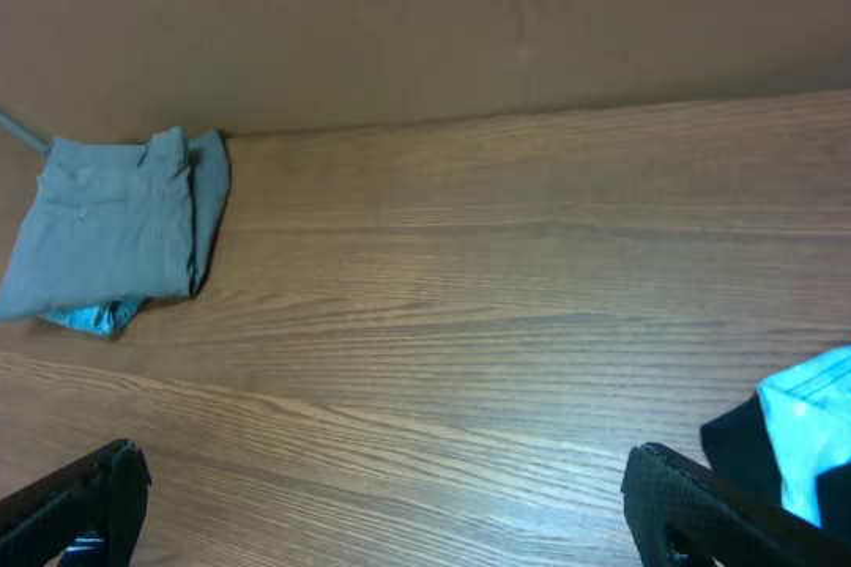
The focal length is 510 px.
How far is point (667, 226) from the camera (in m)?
0.48
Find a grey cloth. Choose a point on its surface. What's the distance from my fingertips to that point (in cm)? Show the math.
Where the fingertips would meet: pixel (383, 469), depth ≈ 9.5 cm
Grey cloth: pixel (122, 226), depth ≈ 64.5 cm
Ahead = object depth - fingertip depth = 64.5 - 9.5 = 55.0 cm
Right of the fingertips ≈ -33.2 cm
Down from the fingertips ≈ -10.5 cm
Distance = √(ahead² + right² + down²) = √(55.0² + (-33.2)² + (-10.5)²) = 65.1 cm
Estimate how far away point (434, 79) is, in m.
0.59
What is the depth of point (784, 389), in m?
0.38
